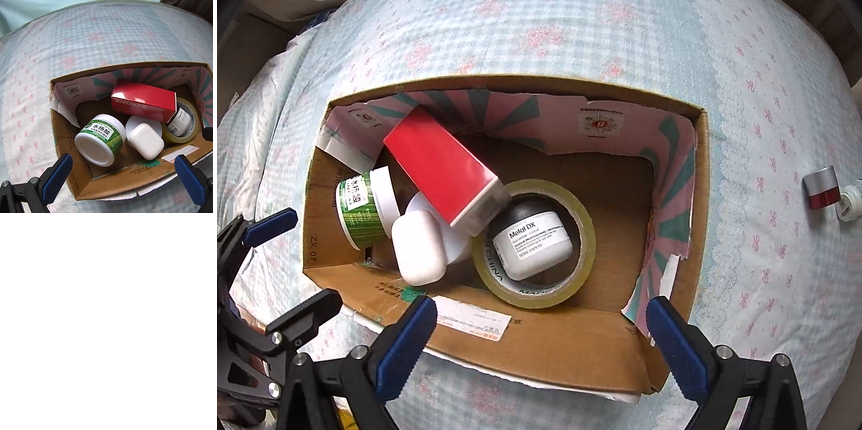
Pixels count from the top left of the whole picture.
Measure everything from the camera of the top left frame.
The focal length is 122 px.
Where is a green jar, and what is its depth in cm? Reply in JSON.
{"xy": [100, 139], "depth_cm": 15.6}
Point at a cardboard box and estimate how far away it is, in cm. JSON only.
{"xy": [124, 183], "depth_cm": 15.1}
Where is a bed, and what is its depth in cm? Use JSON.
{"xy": [25, 98], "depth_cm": 23.0}
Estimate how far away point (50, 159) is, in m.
0.213
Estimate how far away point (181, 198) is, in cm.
22.6
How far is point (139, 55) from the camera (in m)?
0.294
